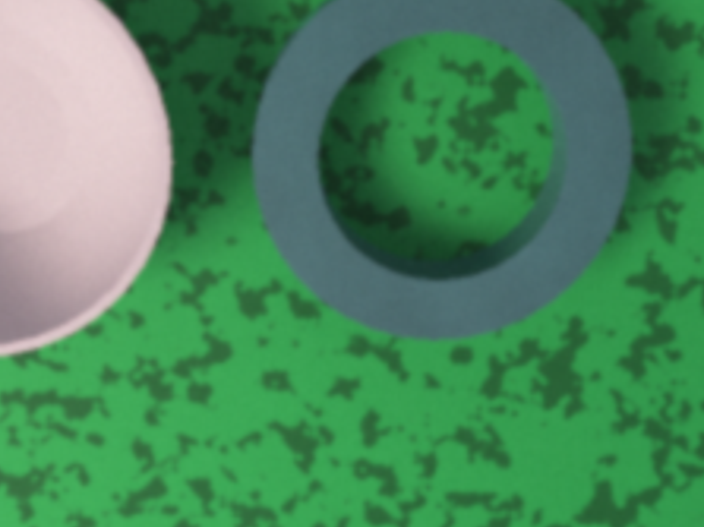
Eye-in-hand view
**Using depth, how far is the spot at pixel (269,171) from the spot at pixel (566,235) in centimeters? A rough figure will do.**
9 centimetres

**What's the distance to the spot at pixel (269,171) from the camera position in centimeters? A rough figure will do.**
40 centimetres

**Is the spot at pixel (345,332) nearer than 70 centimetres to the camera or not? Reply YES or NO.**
YES

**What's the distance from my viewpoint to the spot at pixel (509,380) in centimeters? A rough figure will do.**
45 centimetres

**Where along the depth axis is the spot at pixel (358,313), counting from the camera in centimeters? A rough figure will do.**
42 centimetres

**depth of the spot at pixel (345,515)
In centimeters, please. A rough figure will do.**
46 centimetres

